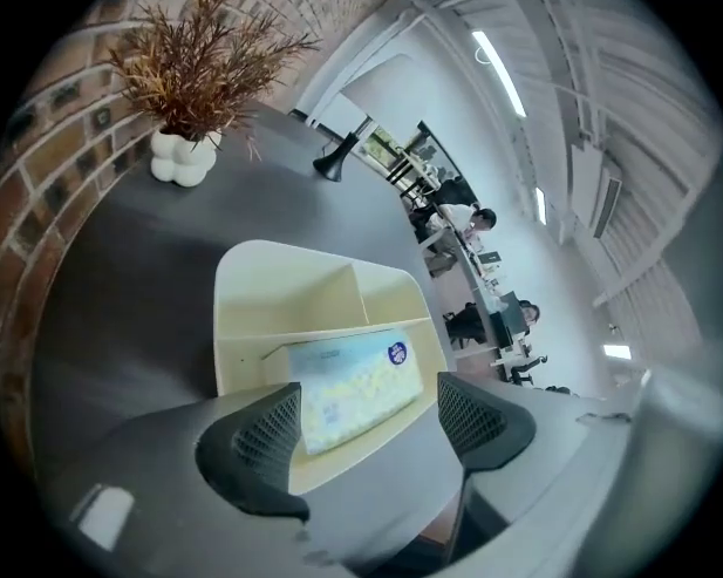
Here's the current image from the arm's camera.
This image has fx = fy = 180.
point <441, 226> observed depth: 1.71 meters
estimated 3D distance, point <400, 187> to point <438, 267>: 2.28 meters
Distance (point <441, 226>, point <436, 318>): 1.55 meters
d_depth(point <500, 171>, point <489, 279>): 1.43 meters
